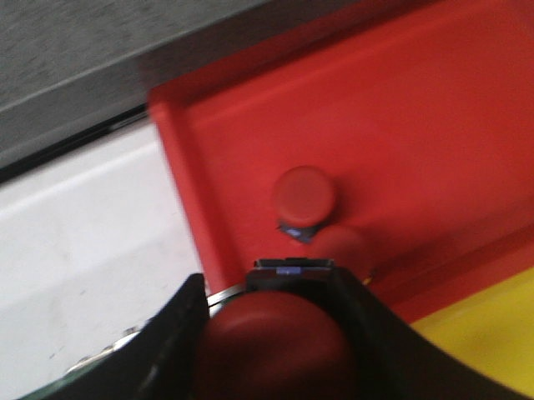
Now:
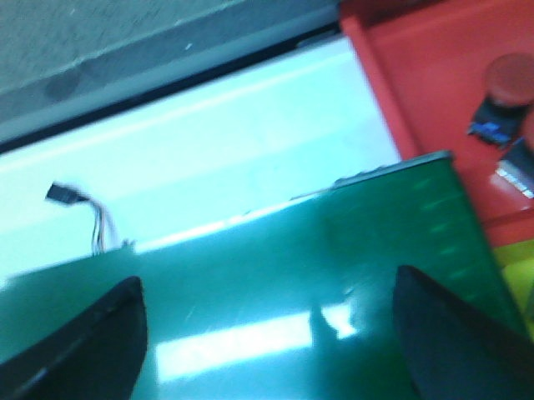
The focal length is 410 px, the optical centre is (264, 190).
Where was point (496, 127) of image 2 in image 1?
[298, 233]
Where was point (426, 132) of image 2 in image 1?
[244, 232]
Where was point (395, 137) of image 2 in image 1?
[205, 251]
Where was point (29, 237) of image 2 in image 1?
out of view
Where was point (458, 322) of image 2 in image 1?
on the gripper
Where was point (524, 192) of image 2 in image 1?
hidden
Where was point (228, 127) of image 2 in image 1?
[32, 242]
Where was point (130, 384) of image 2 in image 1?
on the gripper
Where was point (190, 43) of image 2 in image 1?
out of view
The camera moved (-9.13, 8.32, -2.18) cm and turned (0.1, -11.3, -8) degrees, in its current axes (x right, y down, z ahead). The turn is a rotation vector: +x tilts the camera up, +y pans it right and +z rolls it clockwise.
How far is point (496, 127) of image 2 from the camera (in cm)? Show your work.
Same point in image 1: (298, 233)
Lens distortion: small
Without the rotation = (298, 233) rotated by (-0.1, 11.3, 8) degrees = (375, 246)
Disparity in x = 375 - 496 = -121 px
Pixels from centre = 375 - 264 = 111 px
Depth = (focal length * move right - pixels from centre * move ahead) / disparity = (410 * (-9.13) - 111 * (-2.18)) / (-121) = (-3743.3 - (-241.98)) / (-121) = -3501.32 / (-121) = 28.9 cm
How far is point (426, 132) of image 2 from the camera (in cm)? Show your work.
Same point in image 1: (244, 232)
Lens distortion: small
Without the rotation = (244, 232) rotated by (-0.1, 11.3, 8) degrees = (319, 236)
Disparity in x = 319 - 426 = -107 px
Pixels from centre = 319 - 264 = 55 px
Depth = (focal length * move right - pixels from centre * move ahead) / disparity = (410 * (-9.13) - 55 * (-2.18)) / (-107) = (-3743.3 - (-119.9)) / (-107) = -3623.4 / (-107) = 33.9 cm
